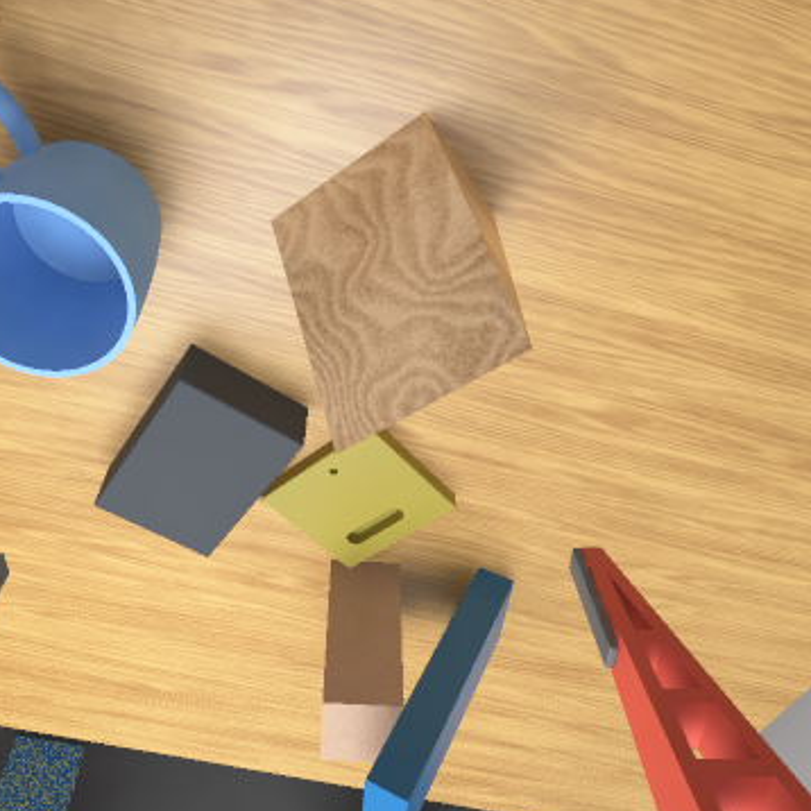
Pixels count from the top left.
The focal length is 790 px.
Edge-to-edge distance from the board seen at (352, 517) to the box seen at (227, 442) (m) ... 0.01
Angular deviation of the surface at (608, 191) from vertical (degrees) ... 90
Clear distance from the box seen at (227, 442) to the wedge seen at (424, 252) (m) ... 0.06
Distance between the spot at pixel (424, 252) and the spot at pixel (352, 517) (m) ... 0.19
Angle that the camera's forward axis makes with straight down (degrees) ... 37
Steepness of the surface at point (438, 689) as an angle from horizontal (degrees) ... 90
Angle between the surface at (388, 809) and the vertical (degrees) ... 64
